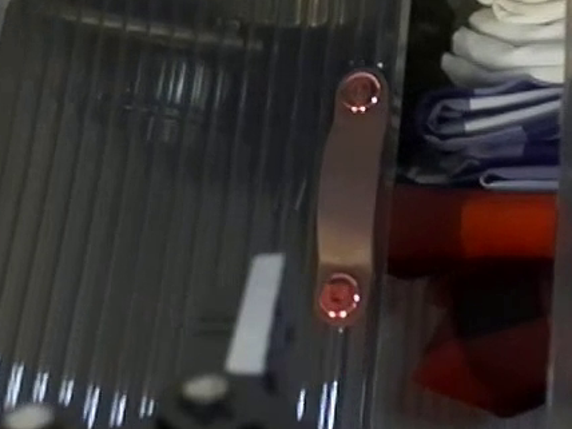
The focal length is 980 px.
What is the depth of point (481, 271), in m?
0.43
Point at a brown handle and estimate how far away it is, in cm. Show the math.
Pixel: (349, 186)
Opposite edges: (336, 325), (361, 69)
Size in pixels = √((361 − 336)² + (325 − 69)²) = 257 px
Physical size ≈ 9.2 cm
Depth = focal length × physical size ÷ size in pixels = 980 × 9.2 ÷ 257 = 35.1 cm
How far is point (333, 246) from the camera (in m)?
0.33
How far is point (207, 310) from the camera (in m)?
0.34
